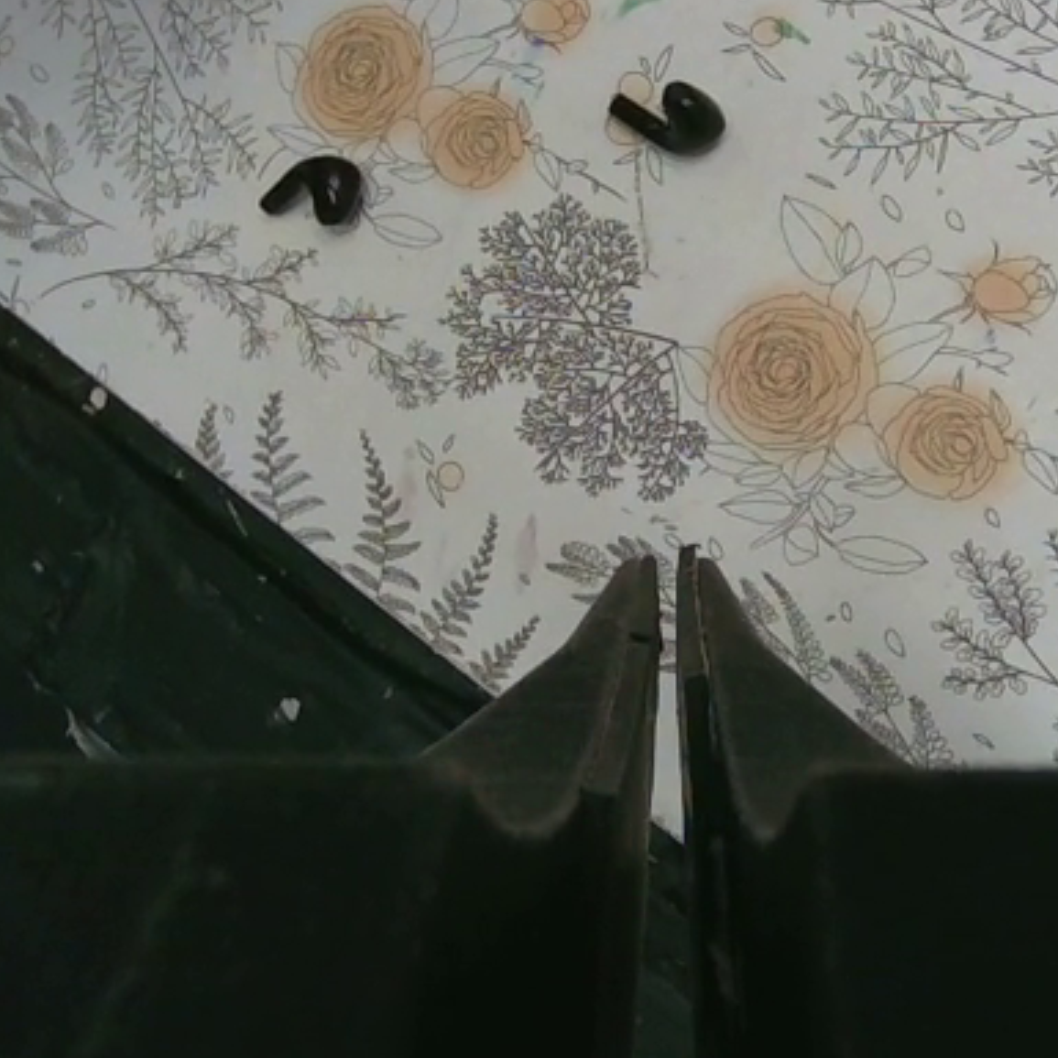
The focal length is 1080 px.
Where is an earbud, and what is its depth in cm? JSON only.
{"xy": [331, 179], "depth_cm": 28.5}
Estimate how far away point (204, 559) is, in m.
0.294
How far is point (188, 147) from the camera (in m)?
0.308
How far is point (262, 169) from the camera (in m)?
0.302
